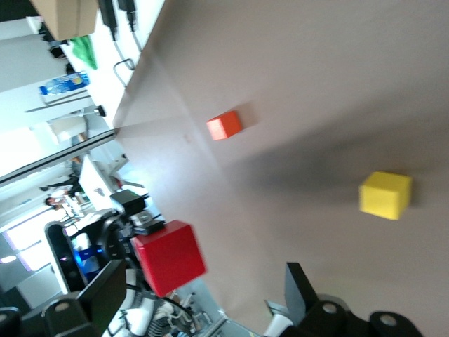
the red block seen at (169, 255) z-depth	11.5 inches
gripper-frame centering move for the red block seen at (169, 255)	left by 1.9 inches; down by 1.9 inches
